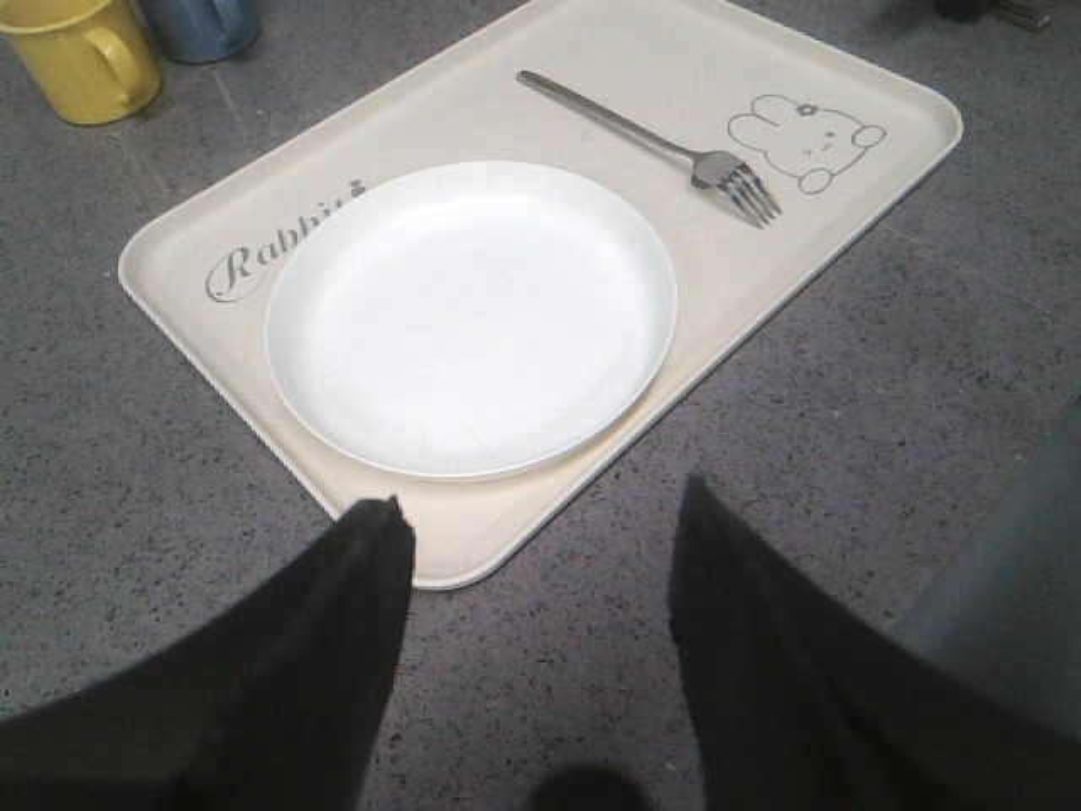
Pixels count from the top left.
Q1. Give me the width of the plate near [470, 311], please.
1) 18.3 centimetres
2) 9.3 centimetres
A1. 1

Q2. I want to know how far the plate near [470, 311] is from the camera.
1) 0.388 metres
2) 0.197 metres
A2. 1

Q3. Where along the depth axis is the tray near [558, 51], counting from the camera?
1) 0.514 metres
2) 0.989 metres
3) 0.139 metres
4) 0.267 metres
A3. 1

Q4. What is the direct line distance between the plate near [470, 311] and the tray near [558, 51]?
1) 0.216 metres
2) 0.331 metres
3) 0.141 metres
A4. 1

